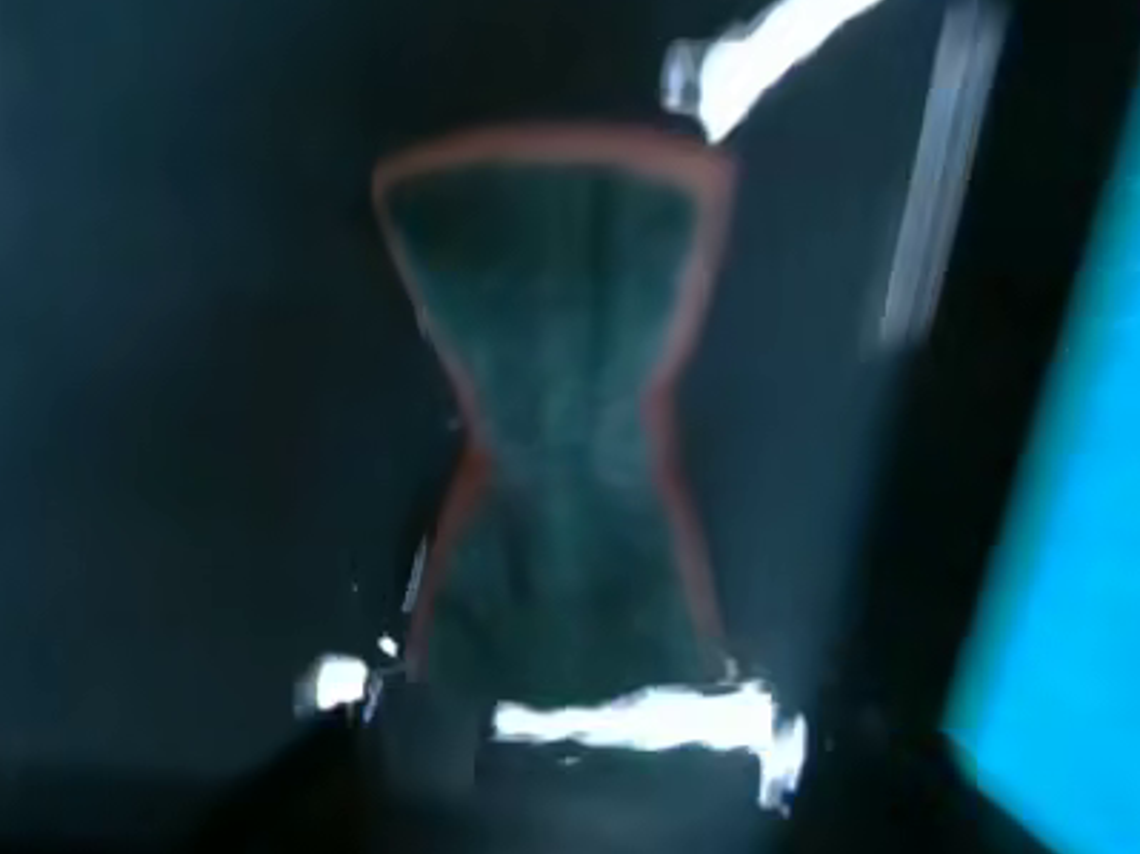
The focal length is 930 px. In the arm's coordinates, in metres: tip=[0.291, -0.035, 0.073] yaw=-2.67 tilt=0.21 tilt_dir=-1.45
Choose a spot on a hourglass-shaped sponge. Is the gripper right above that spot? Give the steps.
Hourglass-shaped sponge: at (558, 392)
Where the gripper would land: (581, 516)
Gap right in the image ~ -0.004 m
Gap up in the image ~ 0.021 m
Image right, in the arm's axes = (cos(yaw), sin(yaw)) = (cos(-2.67), sin(-2.67)) = (-0.891, -0.454)
Image up, in the arm's axes = (-sin(yaw), cos(yaw)) = (0.454, -0.891)
Move = gap right * image right + gap up * image up = -0.004 * (-0.891, -0.454) + 0.021 * (0.454, -0.891) = (0.013, -0.017) m
New position = tip + move = (0.291, -0.035) + (0.013, -0.017) = (0.304, -0.052) m
Length of the move = sqrt(0.013**2 + (-0.017)**2) = 0.021 m
Lined up (within 0.02 m)? 0.021 >= 0.02, so no
